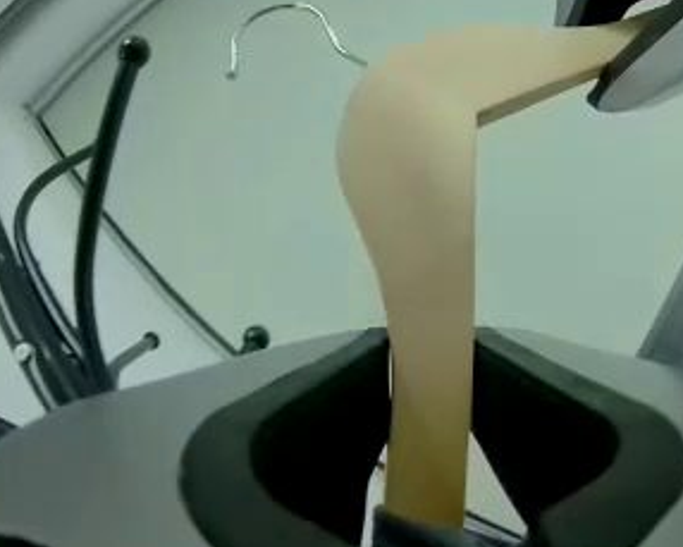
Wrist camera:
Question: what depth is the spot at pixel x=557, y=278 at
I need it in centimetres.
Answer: 61.3 centimetres.

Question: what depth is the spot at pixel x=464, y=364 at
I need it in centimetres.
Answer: 10.1 centimetres.

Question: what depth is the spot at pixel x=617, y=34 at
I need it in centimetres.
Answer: 9.5 centimetres.

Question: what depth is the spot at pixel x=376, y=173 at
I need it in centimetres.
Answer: 10.7 centimetres.

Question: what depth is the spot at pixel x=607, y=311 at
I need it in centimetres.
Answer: 58.4 centimetres.

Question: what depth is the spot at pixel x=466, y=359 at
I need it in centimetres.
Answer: 10.1 centimetres.

